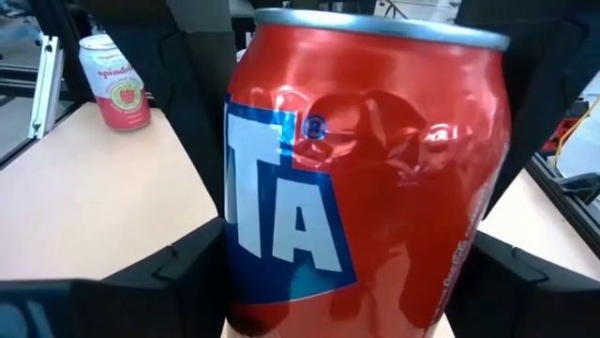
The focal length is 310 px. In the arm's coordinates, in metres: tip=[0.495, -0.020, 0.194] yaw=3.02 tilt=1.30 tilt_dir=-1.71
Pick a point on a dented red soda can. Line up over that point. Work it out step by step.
Dented red soda can: pixel (365, 161)
Spot straight below the gripper: below the image
Gap right in the image ~ -0.004 m
Gap up in the image ~ -0.033 m, after correcting for the viewing angle (in raw pixels, the point is above the landing spot)
Image right, in the arm's axes = (cos(yaw), sin(yaw)) = (cos(3.02), sin(3.02)) = (-0.993, 0.121)
Image up, in the arm's axes = (-sin(yaw), cos(yaw)) = (-0.121, -0.993)
Move = gap right * image right + gap up * image up = -0.004 * (-0.993, 0.121) + (-0.033) * (-0.121, -0.993) = (0.008, 0.032) m
Goal = tip + move = (0.495, -0.020) + (0.008, 0.032) = (0.503, 0.012) m
Length of the move = sqrt(0.008**2 + 0.032**2) = 0.033 m
Lined up to begin with (within 0.02 m)? 0.033 >= 0.02, so no
